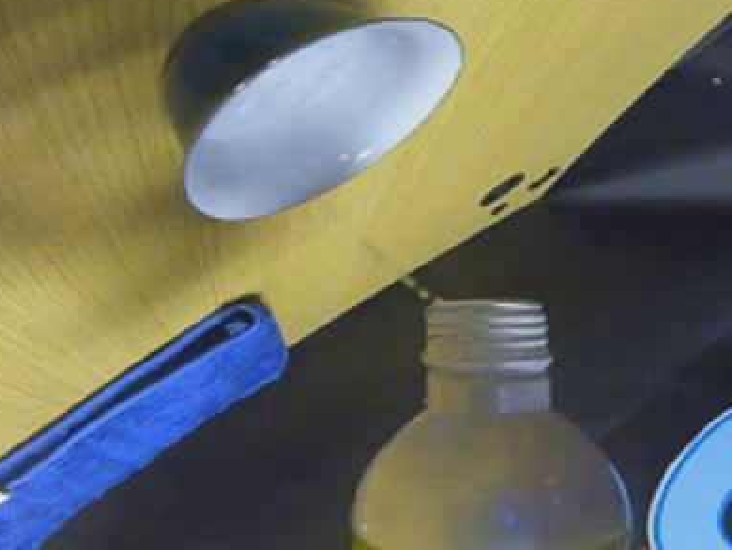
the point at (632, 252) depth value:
59.6 centimeters.
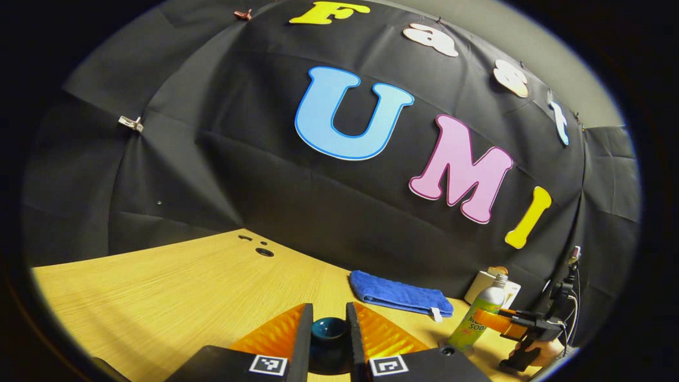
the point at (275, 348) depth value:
6.5 centimeters.
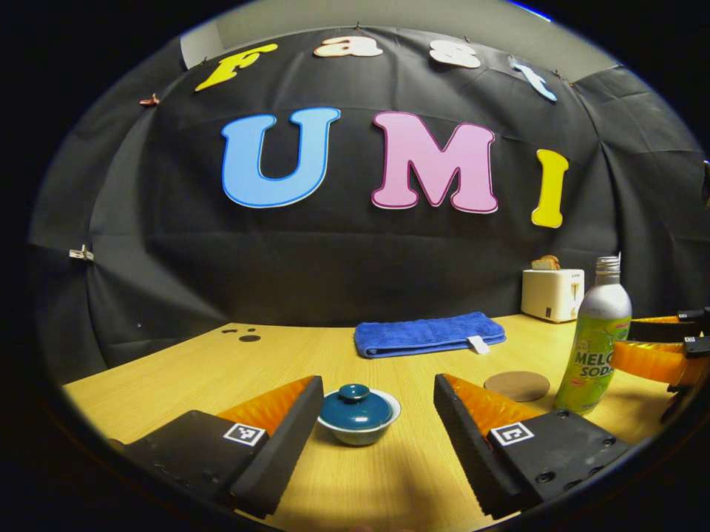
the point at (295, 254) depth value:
60.9 centimeters.
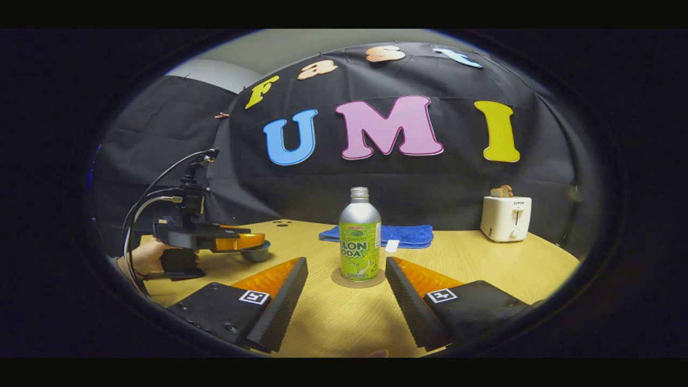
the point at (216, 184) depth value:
61.8 centimeters.
